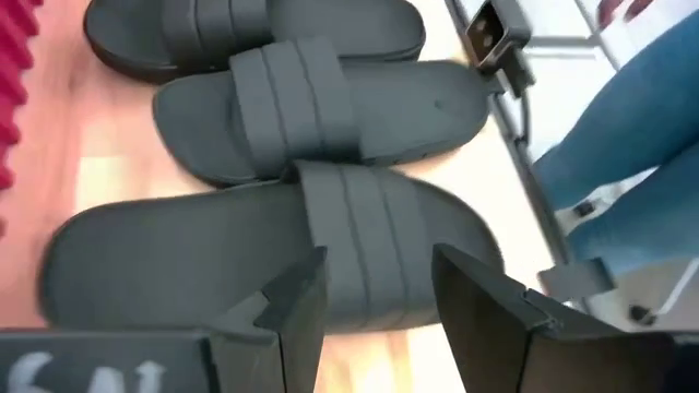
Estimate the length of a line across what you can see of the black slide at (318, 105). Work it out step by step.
True span ≈ 24.4 cm
Edges: (157, 125), (485, 85)
Apparent span = √((485 − 157)² + (125 − 85)²) = 330 px
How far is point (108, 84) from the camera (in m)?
0.265
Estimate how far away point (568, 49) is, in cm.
181.9
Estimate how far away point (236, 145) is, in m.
0.234
